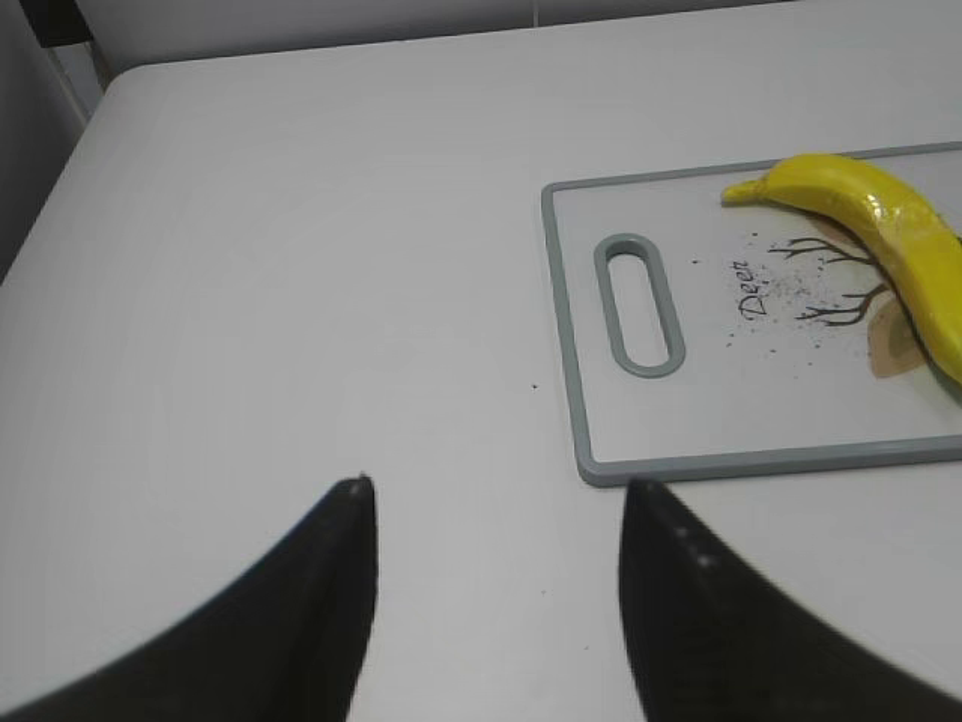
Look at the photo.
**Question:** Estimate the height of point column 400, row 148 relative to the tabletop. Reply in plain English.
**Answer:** Its height is 0 mm.

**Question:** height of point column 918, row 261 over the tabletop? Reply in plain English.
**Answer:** It's 34 mm up.

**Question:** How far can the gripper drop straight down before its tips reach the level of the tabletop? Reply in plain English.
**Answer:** The drop is 224 mm.

